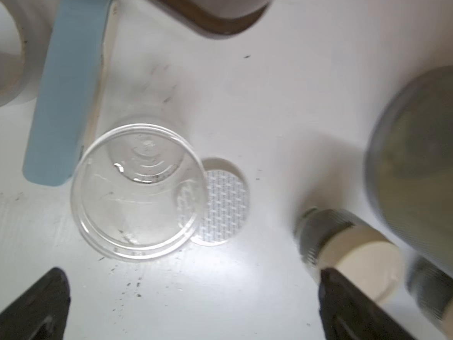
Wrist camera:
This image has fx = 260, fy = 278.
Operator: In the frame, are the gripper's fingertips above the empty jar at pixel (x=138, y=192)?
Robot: No.
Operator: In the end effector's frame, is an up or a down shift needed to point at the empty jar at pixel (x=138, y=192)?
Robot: Down.
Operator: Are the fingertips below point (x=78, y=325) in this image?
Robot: No.
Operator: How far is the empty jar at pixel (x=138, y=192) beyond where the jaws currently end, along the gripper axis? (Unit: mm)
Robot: 158 mm.
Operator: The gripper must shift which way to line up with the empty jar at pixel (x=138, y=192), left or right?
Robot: Left.
